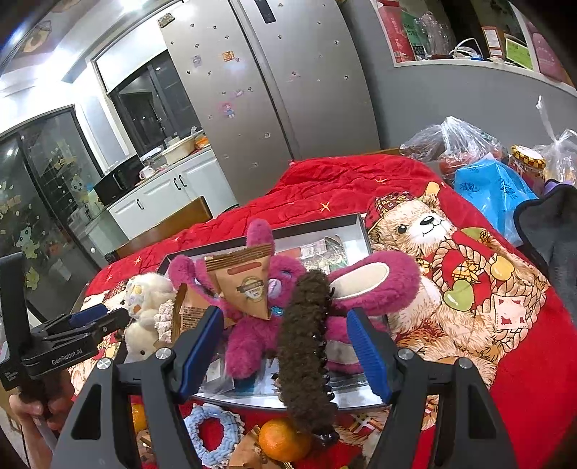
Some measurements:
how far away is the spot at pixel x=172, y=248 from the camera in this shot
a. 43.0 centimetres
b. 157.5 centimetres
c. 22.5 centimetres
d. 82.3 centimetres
a

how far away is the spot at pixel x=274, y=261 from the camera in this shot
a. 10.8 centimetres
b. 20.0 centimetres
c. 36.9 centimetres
b

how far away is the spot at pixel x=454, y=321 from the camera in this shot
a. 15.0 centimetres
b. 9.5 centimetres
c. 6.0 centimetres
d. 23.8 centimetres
a

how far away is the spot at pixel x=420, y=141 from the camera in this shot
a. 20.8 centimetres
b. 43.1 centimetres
b

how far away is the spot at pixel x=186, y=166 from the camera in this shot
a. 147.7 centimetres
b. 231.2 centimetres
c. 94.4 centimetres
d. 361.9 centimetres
a

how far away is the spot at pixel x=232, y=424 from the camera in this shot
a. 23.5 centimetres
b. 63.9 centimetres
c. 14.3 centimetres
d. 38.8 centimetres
c

